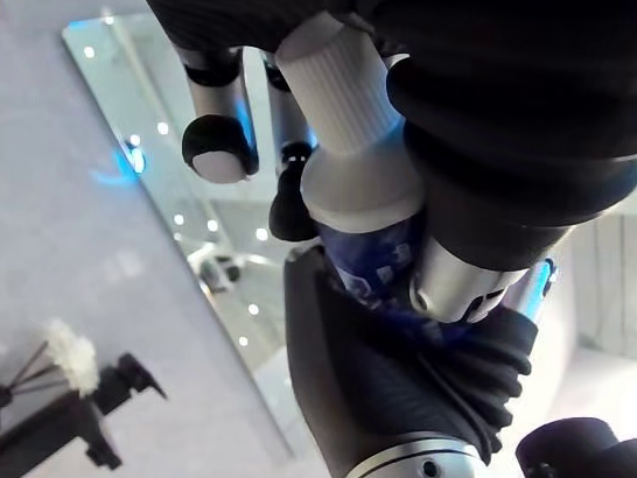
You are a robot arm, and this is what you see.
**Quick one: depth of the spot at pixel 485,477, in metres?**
0.134 m from the camera.

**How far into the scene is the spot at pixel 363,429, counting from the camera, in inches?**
5.3 in or so.

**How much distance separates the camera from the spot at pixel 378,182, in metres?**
The spot at pixel 378,182 sits about 0.090 m away.

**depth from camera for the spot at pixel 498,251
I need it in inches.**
Its depth is about 3.1 in.

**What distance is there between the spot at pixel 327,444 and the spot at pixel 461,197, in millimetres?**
Roughly 121 mm.

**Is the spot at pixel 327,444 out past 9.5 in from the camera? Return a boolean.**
false

